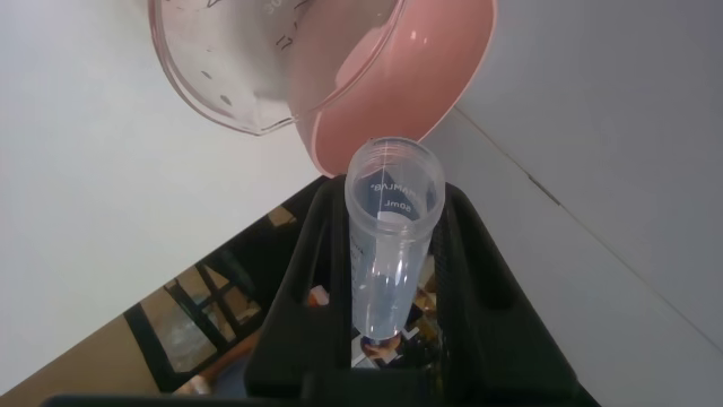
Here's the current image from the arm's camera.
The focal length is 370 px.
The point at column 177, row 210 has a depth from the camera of 295 mm.
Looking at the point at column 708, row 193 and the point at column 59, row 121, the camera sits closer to the point at column 59, row 121.
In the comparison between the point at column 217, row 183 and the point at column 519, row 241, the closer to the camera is the point at column 217, row 183.
